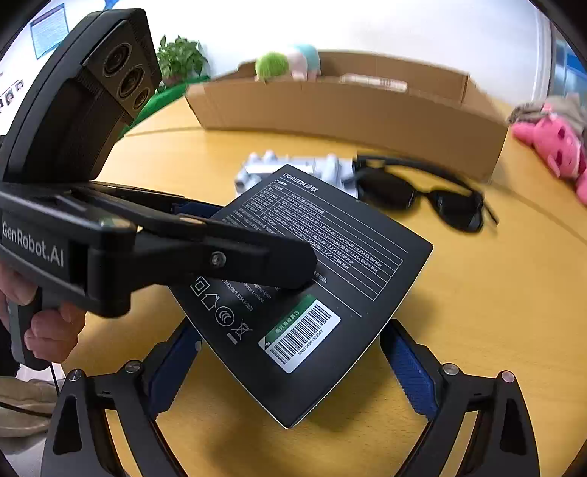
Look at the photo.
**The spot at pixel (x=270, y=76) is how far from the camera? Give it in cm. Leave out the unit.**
34.2

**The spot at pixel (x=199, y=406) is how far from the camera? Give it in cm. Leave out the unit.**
10.6

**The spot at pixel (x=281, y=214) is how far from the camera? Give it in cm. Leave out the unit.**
11.6

